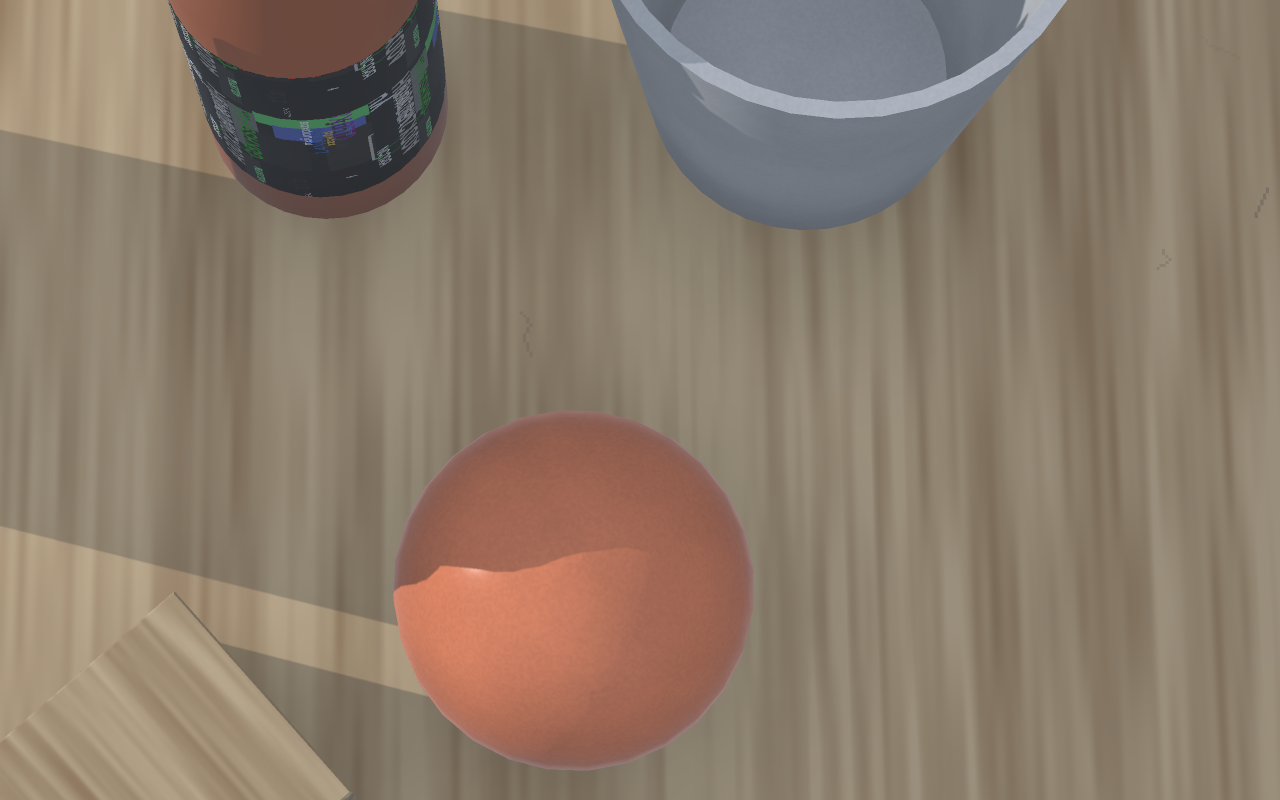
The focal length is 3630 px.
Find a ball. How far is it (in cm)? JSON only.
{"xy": [573, 590], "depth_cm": 64.0}
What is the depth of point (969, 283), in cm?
72.3
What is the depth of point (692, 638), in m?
0.65
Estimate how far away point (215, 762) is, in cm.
64.9
